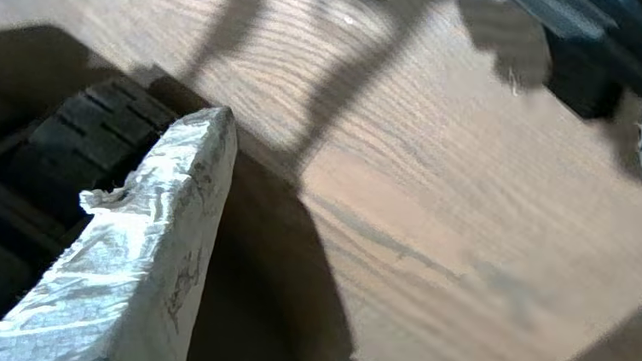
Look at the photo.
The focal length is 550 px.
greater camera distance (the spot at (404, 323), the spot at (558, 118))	The spot at (404, 323)
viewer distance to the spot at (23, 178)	37 centimeters
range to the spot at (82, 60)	50 centimeters
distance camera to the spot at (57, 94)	53 centimeters
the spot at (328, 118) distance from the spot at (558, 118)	17 centimeters
